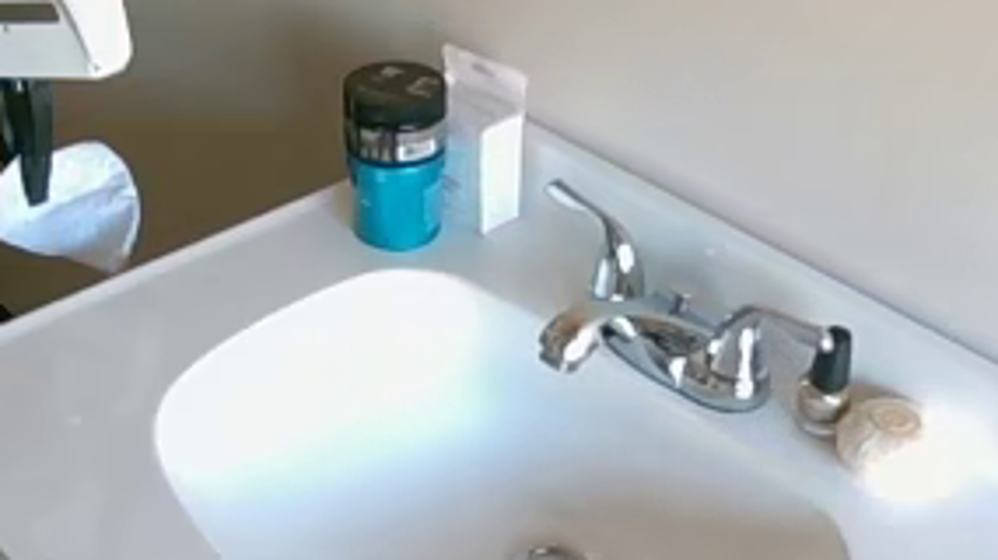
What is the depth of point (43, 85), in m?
0.976
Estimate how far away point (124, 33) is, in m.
0.940
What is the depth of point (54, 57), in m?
0.934
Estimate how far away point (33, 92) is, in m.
0.970
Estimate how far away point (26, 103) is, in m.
0.970
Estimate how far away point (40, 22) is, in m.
0.929
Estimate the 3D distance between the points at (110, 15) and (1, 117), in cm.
12.7
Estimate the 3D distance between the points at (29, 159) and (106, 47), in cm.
12.1
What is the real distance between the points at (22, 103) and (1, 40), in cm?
4.7
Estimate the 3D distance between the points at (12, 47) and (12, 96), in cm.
4.1
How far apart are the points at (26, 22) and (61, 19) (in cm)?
3.2
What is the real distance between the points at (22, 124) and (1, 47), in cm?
5.8
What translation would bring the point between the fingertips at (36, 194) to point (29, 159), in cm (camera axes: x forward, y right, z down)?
-2.5, 0.3, -2.4
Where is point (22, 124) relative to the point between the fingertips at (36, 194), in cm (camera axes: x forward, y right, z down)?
-3.5, 0.2, -4.8
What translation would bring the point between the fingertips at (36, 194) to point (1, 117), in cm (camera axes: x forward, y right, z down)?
-2.9, -1.6, -5.4
